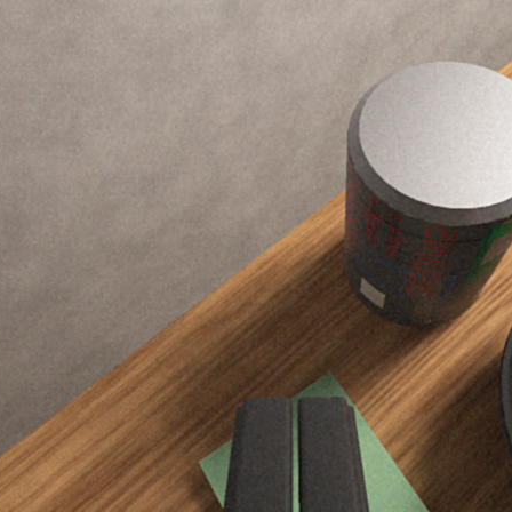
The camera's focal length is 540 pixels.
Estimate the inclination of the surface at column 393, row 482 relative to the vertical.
~90°
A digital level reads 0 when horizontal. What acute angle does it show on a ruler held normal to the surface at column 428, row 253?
~0°
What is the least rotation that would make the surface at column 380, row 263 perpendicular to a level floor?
~0°
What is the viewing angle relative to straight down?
~28°
